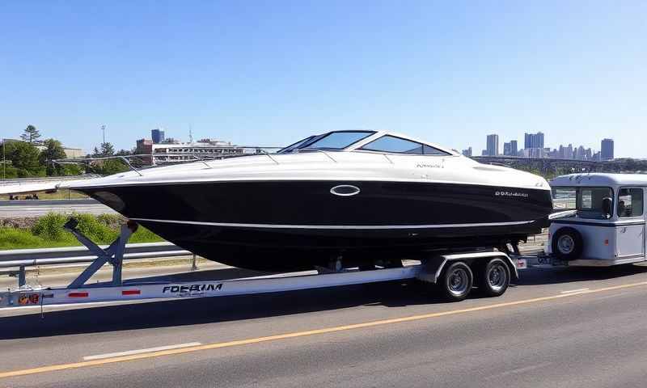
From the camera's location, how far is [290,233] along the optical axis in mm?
7891

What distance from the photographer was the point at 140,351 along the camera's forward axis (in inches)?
242

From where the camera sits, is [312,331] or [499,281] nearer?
[312,331]

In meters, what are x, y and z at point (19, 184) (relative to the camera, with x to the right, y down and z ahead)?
(-4.50, -0.14, 8.21)

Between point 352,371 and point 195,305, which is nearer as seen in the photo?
point 352,371

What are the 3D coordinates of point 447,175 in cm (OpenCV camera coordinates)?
(203, -31, 907)

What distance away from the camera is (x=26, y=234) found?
17.8 m

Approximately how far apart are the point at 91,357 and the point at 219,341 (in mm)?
1413

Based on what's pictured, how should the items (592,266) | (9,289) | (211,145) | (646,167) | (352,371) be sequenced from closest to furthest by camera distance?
(352,371) < (9,289) < (211,145) < (592,266) < (646,167)

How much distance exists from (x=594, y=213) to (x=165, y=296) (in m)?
8.97

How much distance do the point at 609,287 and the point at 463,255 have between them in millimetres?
3458

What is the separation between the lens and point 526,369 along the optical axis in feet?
18.9

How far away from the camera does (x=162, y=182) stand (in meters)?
7.11

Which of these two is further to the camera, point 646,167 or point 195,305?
point 646,167

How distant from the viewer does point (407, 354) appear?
618 cm

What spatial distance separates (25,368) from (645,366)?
6.43 meters

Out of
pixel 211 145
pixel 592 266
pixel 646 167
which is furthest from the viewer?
pixel 646 167

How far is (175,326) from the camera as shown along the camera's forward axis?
288 inches

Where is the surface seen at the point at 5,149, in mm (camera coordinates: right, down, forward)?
(-39733, -5604, 69188)

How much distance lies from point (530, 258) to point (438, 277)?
8.78 feet

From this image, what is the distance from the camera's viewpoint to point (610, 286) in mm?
10500

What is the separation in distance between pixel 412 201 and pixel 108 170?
455cm

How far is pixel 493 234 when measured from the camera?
9875 mm
